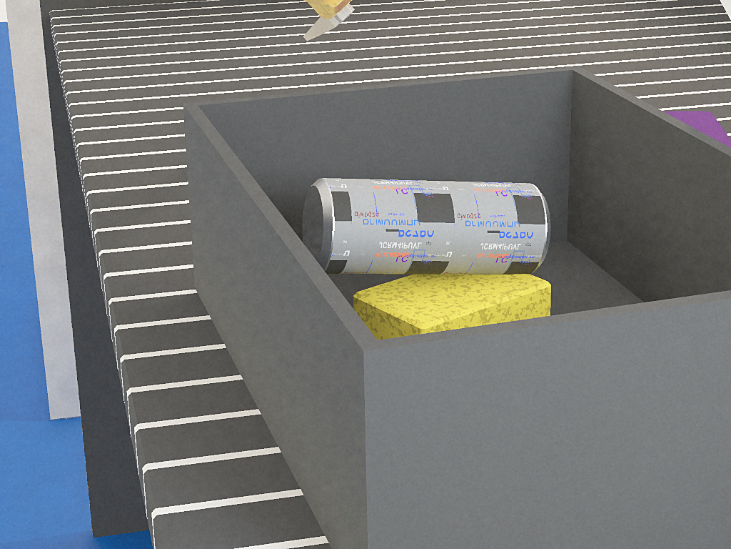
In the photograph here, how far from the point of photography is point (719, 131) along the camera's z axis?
1248mm

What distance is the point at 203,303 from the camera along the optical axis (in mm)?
921

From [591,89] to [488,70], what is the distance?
1.734 ft

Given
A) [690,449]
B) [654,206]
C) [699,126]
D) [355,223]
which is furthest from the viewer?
[699,126]

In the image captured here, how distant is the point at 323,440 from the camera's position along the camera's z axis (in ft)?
2.13

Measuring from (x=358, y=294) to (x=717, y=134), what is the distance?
51.5cm

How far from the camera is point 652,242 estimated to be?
883 mm

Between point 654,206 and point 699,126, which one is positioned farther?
point 699,126

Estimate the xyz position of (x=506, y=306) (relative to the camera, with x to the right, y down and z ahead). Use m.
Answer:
(0.079, 0.018, 0.833)

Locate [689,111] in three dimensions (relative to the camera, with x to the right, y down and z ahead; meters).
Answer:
(0.283, -0.143, 1.309)

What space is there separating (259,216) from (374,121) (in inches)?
9.07

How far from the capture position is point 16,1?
2.12 meters

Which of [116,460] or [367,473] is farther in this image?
[116,460]

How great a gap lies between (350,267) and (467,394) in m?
0.25

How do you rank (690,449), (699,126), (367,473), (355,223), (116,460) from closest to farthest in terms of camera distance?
(367,473) → (690,449) → (355,223) → (699,126) → (116,460)

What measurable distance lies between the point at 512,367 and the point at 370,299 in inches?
10.00

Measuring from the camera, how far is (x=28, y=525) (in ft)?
6.78

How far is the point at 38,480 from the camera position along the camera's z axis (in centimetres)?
218.3

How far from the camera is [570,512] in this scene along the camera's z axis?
0.62 m

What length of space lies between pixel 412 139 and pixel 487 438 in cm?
38.4

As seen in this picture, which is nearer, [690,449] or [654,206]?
[690,449]

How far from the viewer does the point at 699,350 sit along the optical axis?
609 millimetres

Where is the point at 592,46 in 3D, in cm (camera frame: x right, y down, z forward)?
(23.4, -23.5, 154.5)
